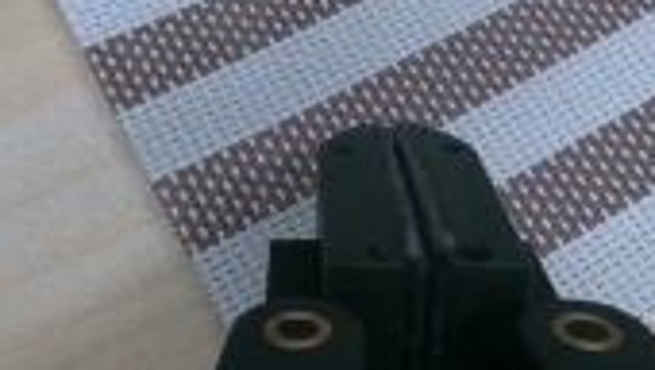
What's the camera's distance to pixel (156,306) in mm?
The depth is 111mm.
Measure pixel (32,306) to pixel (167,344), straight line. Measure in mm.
It's about 19mm.
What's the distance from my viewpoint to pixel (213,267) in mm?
Somewhere near 113mm.
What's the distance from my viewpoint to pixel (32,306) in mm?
Somewhere near 111mm.
